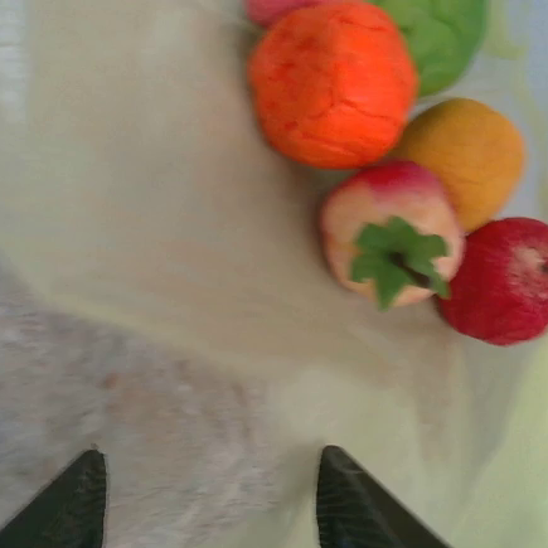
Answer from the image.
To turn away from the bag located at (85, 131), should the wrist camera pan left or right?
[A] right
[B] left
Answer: A
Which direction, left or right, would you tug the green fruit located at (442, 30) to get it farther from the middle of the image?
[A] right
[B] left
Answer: A
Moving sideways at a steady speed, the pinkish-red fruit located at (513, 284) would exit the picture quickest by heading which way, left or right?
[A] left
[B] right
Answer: B
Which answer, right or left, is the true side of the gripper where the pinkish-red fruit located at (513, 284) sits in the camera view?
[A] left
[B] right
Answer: B
